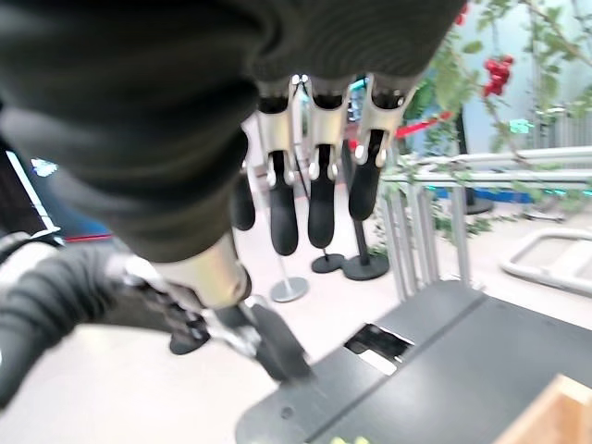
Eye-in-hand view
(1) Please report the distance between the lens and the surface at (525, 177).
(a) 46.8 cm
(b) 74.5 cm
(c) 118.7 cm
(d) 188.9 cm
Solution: b
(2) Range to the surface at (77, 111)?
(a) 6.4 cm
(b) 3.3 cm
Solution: a
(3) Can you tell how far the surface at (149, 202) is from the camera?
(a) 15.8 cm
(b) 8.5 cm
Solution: b
